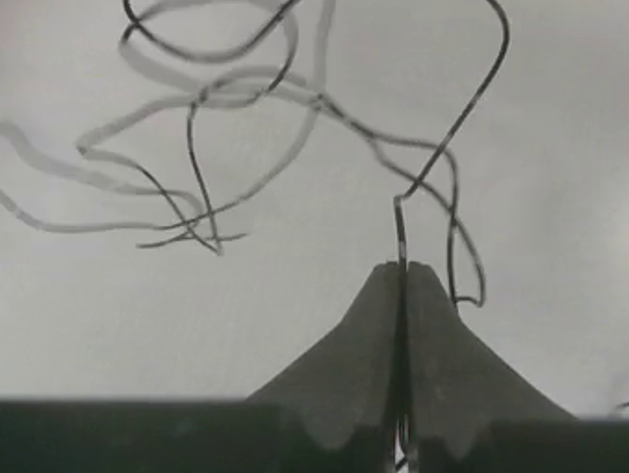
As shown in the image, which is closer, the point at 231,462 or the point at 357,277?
the point at 231,462

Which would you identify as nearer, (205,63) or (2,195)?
(205,63)

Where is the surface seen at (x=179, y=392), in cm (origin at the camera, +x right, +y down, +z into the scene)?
(-7.0, 8.2, 39.9)

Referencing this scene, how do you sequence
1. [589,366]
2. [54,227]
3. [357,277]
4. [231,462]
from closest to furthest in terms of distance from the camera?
[231,462] → [589,366] → [357,277] → [54,227]

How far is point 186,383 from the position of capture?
398mm

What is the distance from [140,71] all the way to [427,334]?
0.328 m

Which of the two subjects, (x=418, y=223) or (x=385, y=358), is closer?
(x=385, y=358)

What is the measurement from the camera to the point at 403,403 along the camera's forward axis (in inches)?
3.56

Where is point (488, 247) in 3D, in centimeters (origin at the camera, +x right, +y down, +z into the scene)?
(8.3, 0.5, 33.6)

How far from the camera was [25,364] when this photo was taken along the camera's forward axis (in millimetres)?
434

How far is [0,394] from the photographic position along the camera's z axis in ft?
1.446

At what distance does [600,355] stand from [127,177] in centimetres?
26.0

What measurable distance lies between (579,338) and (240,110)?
7.97 inches

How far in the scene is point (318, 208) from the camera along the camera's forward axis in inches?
14.37

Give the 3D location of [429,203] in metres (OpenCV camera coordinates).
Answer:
(0.056, -0.016, 0.345)

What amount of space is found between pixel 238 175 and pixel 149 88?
0.070 meters

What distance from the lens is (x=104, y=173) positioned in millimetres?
408

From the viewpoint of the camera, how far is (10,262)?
433 mm

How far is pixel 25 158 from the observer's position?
42.6cm

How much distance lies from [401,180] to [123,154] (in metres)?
0.155

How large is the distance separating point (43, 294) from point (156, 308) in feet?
0.236

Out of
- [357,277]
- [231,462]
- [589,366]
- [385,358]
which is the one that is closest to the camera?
[231,462]

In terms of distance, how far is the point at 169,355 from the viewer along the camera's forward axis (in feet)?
1.312
